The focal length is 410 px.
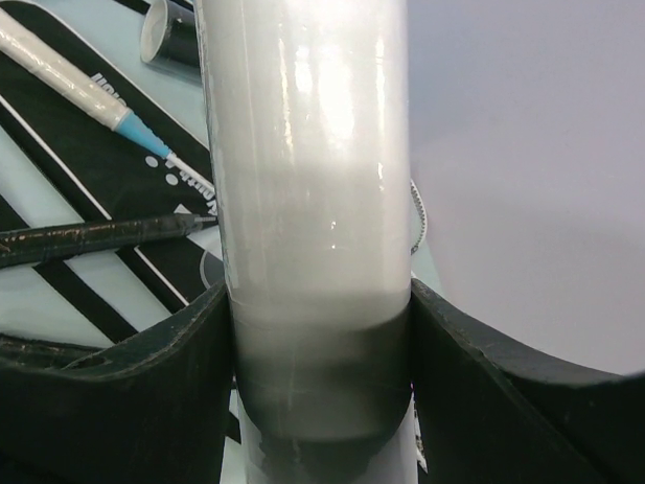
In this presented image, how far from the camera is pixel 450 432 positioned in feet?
0.31

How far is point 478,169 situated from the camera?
2.217 feet

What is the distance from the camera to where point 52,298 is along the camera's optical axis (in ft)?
0.99

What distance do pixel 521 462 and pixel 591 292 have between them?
60.4 cm

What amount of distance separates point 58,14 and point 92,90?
0.377 feet

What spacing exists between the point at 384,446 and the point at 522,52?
689 millimetres

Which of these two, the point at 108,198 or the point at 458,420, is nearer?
the point at 458,420

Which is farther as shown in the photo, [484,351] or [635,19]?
[635,19]

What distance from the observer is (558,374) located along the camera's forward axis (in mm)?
64

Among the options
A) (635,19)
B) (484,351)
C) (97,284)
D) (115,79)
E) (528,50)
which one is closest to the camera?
(484,351)

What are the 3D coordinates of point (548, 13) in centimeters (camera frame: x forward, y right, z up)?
(60.5, 34.0, 34.5)

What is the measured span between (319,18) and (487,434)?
9.3cm

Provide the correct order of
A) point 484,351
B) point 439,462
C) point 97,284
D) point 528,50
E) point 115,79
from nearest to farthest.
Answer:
point 484,351, point 439,462, point 97,284, point 115,79, point 528,50

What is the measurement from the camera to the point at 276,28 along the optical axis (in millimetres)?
92

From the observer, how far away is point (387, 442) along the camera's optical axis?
0.12m

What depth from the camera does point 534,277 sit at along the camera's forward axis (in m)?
0.61

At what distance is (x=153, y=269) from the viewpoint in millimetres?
356

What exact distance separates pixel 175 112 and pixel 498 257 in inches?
20.29

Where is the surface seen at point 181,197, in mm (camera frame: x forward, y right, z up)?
(398, -137, 44)

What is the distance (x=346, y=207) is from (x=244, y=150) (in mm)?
29

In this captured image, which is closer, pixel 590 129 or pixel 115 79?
pixel 115 79

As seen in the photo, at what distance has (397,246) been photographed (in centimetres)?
11.2

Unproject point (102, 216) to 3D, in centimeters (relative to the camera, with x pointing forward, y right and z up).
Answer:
(34.0, -18.3, 2.1)
